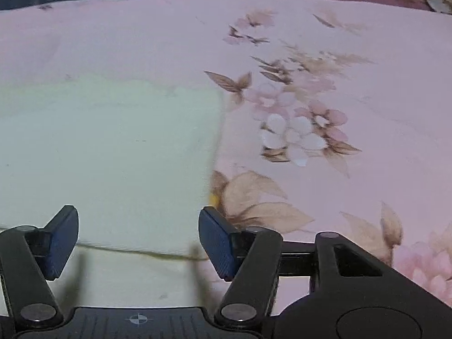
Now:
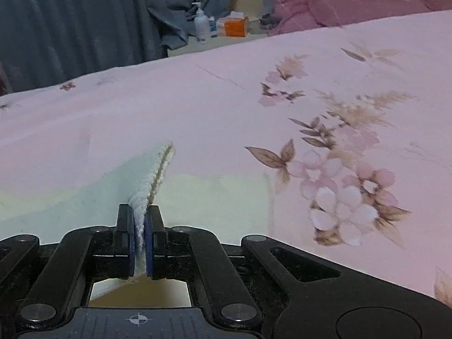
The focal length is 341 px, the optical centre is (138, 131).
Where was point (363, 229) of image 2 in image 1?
[311, 153]
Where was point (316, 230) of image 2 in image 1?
[264, 147]
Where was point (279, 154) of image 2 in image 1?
[236, 81]
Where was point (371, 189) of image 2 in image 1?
[322, 123]
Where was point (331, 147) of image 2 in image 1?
[287, 83]
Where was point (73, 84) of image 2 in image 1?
[50, 6]
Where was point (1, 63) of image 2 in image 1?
out of view
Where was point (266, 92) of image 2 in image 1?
[232, 33]
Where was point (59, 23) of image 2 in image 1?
out of view
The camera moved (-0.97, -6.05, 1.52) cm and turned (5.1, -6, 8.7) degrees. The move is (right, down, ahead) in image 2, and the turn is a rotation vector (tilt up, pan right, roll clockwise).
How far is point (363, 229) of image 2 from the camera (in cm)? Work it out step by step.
Same point in image 1: (311, 153)
Lens distortion: too large to triangulate
Estimated depth ≈ 21.6 cm
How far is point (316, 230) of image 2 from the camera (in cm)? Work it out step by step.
Same point in image 1: (264, 147)
Lens distortion: too large to triangulate
Estimated depth ≈ 23.2 cm
